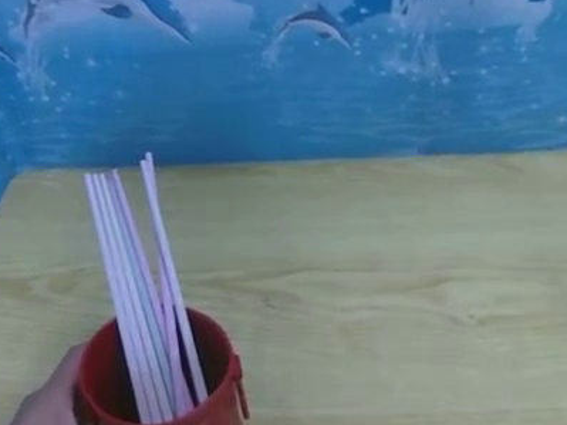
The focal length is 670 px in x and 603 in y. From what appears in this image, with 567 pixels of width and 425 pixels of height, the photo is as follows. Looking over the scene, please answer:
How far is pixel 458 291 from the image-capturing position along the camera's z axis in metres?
0.612

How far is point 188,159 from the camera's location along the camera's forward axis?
2.462 ft

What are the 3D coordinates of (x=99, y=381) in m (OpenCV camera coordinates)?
(-0.122, 0.123, 0.451)

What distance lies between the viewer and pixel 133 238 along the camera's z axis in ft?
1.479

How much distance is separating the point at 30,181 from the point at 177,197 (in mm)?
163

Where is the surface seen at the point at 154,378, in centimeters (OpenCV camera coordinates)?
(-8.7, 12.2, 46.1)

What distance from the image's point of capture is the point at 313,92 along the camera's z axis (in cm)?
66.5

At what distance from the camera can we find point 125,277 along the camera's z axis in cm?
45.0

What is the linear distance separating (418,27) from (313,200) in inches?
8.49

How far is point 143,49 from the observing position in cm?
61.7

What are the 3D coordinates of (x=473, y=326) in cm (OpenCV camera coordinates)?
(14.5, 9.5, 58.2)

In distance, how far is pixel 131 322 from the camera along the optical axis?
17.77 inches

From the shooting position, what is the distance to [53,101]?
67.0 cm

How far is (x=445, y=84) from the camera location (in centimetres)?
65.9
